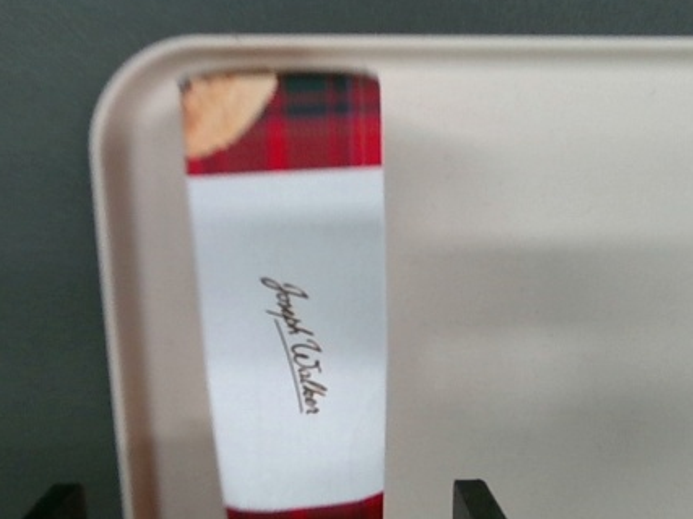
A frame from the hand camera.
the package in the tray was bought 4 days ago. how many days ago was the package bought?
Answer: 4 days ago
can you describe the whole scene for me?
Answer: a long package with a white middle and red tartan ends lies along the left side of a cream tray, with joseph walker written on it in script. the tray has rounded corners and sits on a dark grey-green surface, and the rest of it in view is empty. two dark gripper tips poke in at the bottom edge.
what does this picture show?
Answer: a white and red tartan package marked joseph walker lying in a cream tray on a dark surface.
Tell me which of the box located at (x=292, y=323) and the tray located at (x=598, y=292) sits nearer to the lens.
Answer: the box
